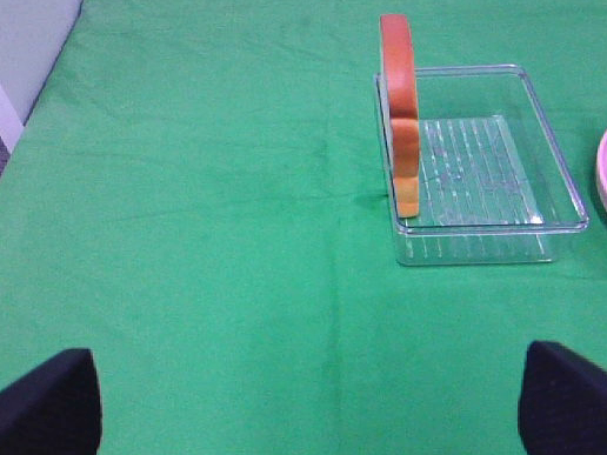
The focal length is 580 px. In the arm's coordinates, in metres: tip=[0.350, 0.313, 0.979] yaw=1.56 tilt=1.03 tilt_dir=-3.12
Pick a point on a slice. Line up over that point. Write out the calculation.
Slice: pixel (398, 58)
Spot straight below the gripper: below the picture
Error right in the picture ≈ 0.060 m
Error up in the picture ≈ 0.292 m
Picture right, in the arm's axes = (cos(yaw), sin(yaw)) = (cos(1.56), sin(1.56)) = (0.011, 1.000)
Picture up, in the arm's axes = (-sin(yaw), cos(yaw)) = (-1.000, 0.011)
Move = error right × picture right + error up × picture up = 0.060 × (0.011, 1.000) + 0.292 × (-1.000, 0.011) = (-0.291, 0.063) m
New position = tip + move = (0.350, 0.313) + (-0.291, 0.063) = (0.059, 0.376) m
Distance to move = √((-0.291)² + 0.063²) = 0.298 m
Already lined up (within 0.02 m)? 0.298 ≥ 0.02, so no
